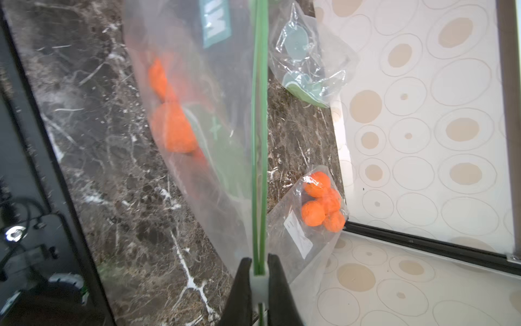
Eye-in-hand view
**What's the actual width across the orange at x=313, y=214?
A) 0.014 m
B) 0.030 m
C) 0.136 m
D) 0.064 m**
D) 0.064 m

